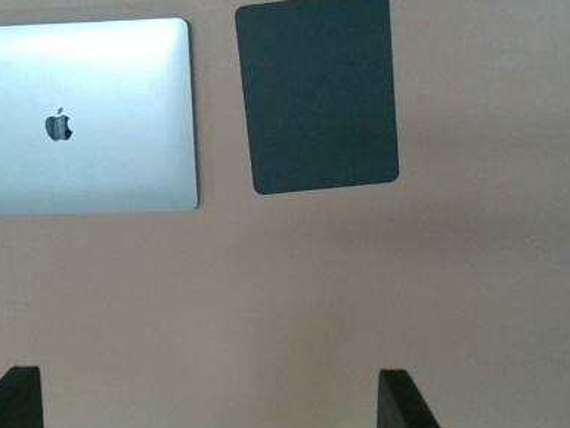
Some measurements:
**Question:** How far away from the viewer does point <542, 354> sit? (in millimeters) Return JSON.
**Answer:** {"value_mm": 723}

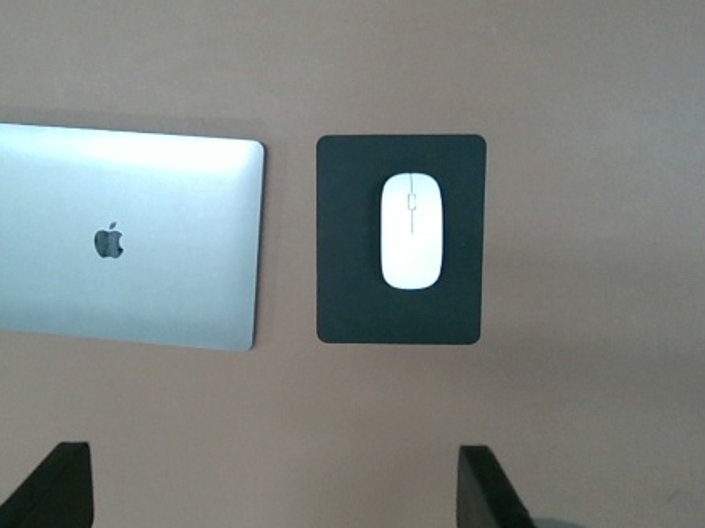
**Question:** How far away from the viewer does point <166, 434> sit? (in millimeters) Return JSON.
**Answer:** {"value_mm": 655}

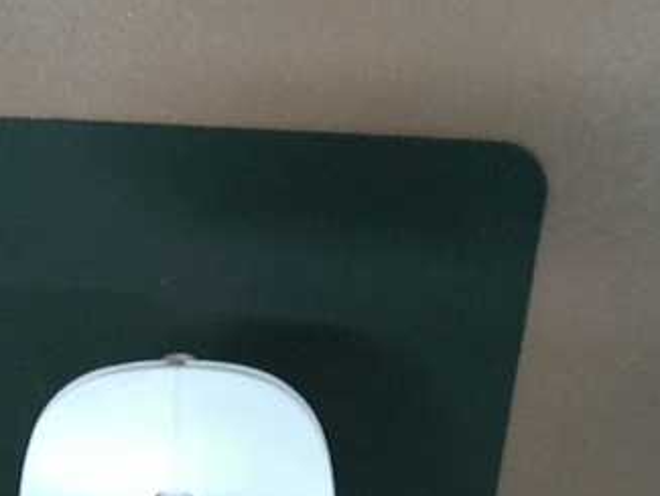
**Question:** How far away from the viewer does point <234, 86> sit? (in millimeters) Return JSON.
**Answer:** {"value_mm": 173}

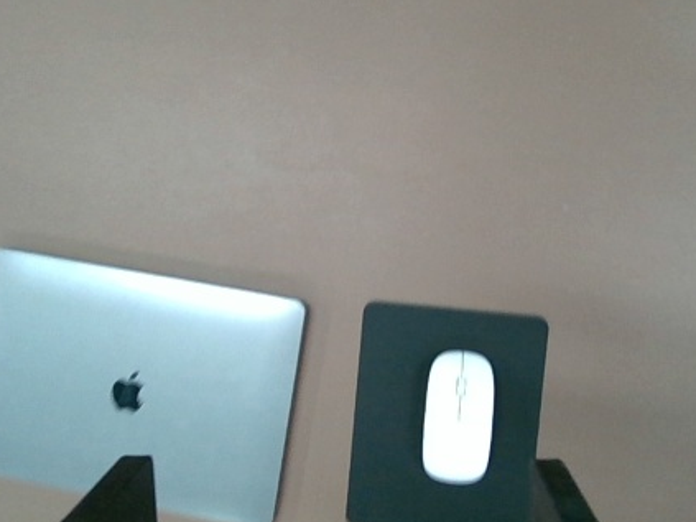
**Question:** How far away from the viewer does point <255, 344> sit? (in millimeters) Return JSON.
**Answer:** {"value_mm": 579}

